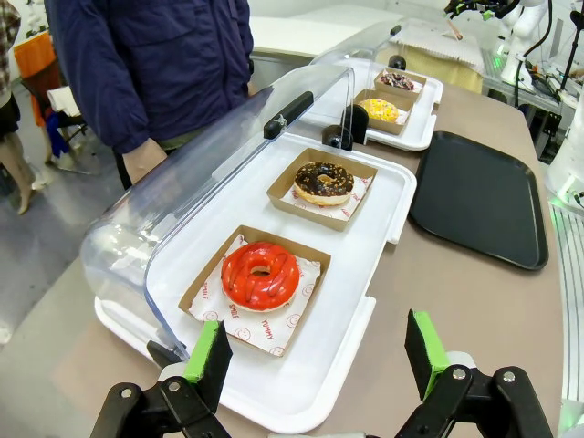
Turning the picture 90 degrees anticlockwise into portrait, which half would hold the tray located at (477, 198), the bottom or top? Top
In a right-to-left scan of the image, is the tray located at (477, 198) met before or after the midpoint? Before
